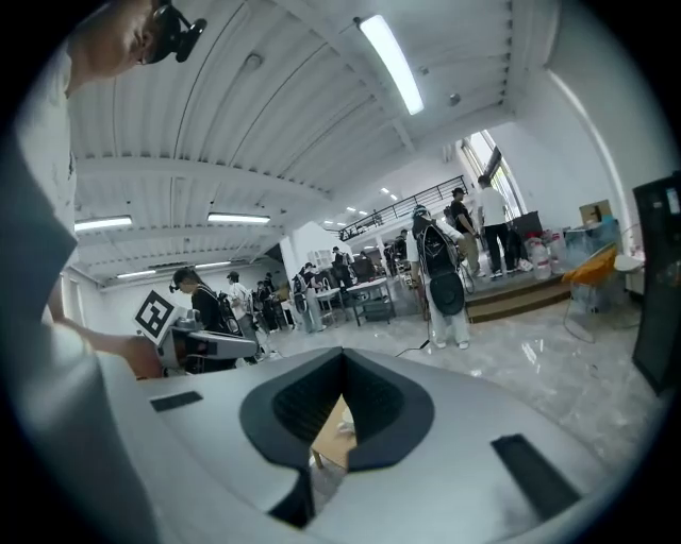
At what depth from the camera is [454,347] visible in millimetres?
1408

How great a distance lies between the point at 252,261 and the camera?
192.84 inches

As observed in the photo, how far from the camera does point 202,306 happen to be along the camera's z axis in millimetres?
1382

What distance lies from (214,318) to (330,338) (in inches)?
81.29

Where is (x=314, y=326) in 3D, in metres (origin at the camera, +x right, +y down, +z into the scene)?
(-0.575, 1.417, 3.583)

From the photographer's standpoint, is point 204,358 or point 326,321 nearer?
point 204,358

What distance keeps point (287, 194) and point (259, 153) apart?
1237 mm

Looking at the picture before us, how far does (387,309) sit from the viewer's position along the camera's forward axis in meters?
2.981

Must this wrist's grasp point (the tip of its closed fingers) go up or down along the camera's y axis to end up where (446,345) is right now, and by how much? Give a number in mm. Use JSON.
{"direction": "down", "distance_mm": 861}

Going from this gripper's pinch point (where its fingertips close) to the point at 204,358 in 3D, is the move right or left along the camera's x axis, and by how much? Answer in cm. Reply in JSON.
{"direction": "left", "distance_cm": 17.1}

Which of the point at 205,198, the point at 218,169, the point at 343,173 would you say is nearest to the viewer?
the point at 218,169

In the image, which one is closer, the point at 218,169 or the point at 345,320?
the point at 218,169

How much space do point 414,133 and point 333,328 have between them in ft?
13.496

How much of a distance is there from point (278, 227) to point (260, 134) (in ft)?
9.695

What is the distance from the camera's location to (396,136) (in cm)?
208.4

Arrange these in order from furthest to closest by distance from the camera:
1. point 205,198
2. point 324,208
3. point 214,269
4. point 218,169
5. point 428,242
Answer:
point 214,269, point 324,208, point 205,198, point 218,169, point 428,242

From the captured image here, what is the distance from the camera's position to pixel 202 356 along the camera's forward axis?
0.500ft

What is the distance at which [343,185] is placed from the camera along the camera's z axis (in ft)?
10.439

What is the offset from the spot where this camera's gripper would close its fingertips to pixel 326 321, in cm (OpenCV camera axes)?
(-33.2, 140.1, 396.7)

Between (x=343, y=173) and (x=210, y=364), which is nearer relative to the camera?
(x=210, y=364)

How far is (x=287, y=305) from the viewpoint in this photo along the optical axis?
413.6 cm

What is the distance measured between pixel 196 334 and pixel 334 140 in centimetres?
263.2

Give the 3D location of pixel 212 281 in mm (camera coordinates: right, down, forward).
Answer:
(-3928, 456, 4189)

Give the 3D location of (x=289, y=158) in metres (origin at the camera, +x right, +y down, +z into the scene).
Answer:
(-0.739, -1.628, 2.091)

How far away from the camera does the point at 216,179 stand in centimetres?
167.6

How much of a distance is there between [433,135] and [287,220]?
12.320 feet

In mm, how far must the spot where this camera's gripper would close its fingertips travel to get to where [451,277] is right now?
1656
